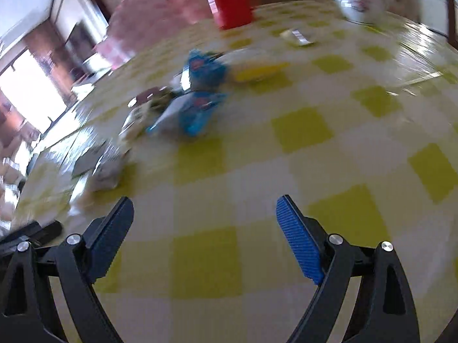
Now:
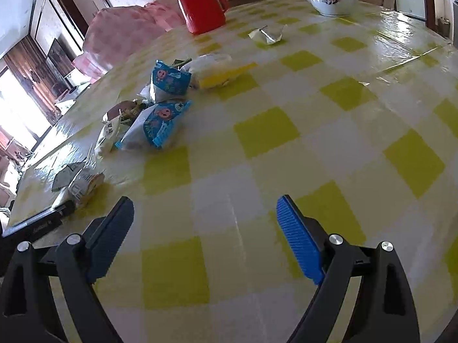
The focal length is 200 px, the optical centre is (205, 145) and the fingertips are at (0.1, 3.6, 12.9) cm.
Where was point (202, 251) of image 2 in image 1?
[237, 241]
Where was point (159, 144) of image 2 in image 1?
[193, 133]
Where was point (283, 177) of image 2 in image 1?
[317, 175]
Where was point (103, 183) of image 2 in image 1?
[130, 169]
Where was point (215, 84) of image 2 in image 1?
[250, 79]
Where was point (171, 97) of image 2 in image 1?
[205, 87]
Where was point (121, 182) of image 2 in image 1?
[149, 169]
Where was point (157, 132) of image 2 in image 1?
[191, 121]
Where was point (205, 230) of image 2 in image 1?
[241, 220]
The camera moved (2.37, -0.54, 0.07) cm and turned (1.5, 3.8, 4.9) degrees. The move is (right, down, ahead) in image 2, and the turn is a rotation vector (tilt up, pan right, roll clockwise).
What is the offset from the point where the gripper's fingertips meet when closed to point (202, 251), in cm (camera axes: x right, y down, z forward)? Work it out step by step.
Match in image 1: (237, 241)
Lens distortion: too large to triangulate
Depth ≈ 13.6 cm
Right of the camera ≈ -0.2 cm
Down from the camera ≈ 8.1 cm
From the fingertips = (right, down, depth) - fingertips = (-0.2, 8.1, 13.6) - (0.1, 3.6, 12.9) = (-0.3, 4.5, 0.7) cm
Between the fingers? no
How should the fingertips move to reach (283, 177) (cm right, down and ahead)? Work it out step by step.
Match in image 1: (317, 175)
Lens distortion: too large to triangulate
Depth ≈ 15.2 cm
Right of the camera ≈ 6.3 cm
Down from the camera ≈ 2.7 cm
From the fingertips = (right, down, depth) - fingertips = (6.3, 2.7, 15.2) - (0.1, 3.6, 12.9) = (6.2, -0.9, 2.3) cm
Between the fingers? no
